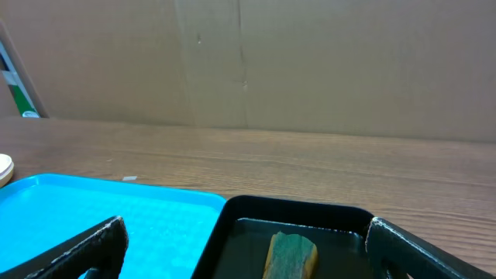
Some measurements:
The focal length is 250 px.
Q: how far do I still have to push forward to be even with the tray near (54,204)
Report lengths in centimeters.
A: About 25.2 centimeters.
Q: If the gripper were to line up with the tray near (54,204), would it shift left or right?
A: The answer is left.
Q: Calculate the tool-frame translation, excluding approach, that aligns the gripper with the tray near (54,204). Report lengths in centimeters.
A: Move 31.6 centimeters to the left and 19.8 centimeters down.
